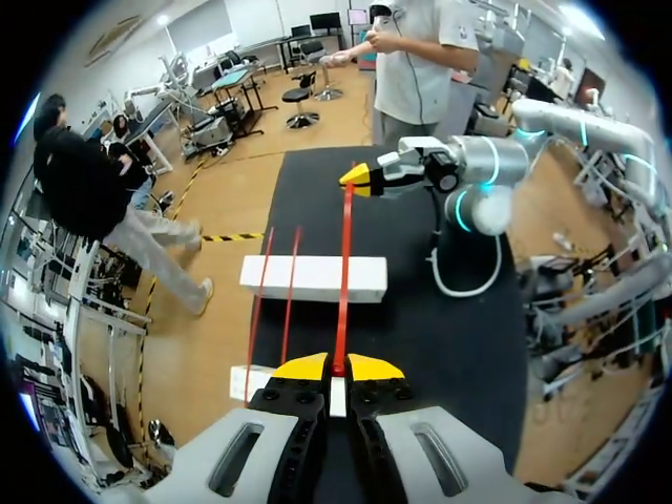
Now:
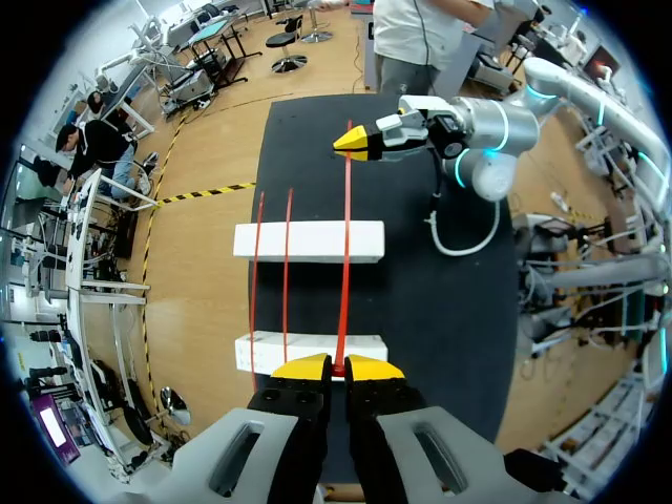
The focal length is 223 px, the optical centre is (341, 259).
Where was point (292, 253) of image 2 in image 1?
[296, 285]
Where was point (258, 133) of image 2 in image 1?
[271, 186]
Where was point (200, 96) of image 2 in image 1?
[218, 143]
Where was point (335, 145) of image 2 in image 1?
[341, 181]
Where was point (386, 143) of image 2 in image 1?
[387, 177]
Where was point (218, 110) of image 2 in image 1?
[235, 159]
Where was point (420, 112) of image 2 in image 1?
[416, 150]
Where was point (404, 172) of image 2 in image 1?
[407, 217]
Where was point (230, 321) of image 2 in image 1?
[229, 366]
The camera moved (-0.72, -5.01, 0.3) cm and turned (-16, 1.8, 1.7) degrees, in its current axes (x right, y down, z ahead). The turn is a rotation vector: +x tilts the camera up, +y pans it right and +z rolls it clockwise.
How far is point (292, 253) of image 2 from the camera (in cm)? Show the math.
Same point in image 1: (296, 285)
Lens distortion: small
With the camera's turn undone = (296, 285) rotated by (16, -1.8, -1.7) degrees = (288, 224)
Shift in y = 224 - 253 = -29 px
Pixels from centre = 224 - 259 = -35 px
Depth = (focal length * move down - pixels from centre * move ahead) / shift = (223 * (-5.01) - (-35) * 0.3) / (-29) = (-1117.23 - (-10.5)) / (-29) = -1106.73 / (-29) = 38.2 cm
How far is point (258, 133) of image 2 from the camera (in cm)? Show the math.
Same point in image 1: (271, 186)
Lens distortion: too large to triangulate
Depth by eye ≈ 142.3 cm
